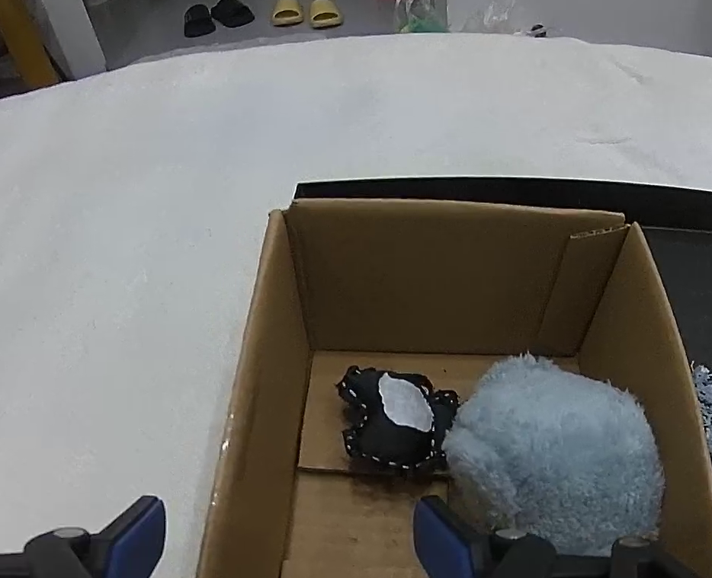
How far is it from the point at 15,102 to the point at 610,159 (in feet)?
2.38

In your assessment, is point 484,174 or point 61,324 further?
point 484,174

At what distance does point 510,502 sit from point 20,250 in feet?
1.41

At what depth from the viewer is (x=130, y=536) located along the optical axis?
0.10 meters

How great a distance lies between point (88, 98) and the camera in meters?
0.61

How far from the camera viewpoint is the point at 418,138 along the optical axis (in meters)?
0.47

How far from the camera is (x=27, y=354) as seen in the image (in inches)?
13.39

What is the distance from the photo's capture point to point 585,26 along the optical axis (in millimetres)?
1447

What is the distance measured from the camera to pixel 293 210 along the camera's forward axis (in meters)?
0.24

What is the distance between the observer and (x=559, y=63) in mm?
559

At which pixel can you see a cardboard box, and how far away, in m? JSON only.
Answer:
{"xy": [458, 268], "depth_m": 0.254}

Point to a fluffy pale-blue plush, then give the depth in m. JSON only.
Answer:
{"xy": [557, 458], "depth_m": 0.168}

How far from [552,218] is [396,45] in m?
0.45

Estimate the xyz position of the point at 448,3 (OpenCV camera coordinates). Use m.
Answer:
(0.273, -0.802, 1.435)

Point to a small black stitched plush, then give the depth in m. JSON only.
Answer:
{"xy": [393, 432], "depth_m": 0.234}

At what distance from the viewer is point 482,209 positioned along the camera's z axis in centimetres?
23.2

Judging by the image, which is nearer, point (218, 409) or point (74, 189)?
point (218, 409)

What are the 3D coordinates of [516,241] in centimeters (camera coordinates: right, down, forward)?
(6.9, -2.2, 24.0)

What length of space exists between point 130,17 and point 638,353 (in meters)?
2.68

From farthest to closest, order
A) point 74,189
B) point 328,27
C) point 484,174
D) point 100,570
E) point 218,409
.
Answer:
point 328,27 → point 74,189 → point 484,174 → point 218,409 → point 100,570
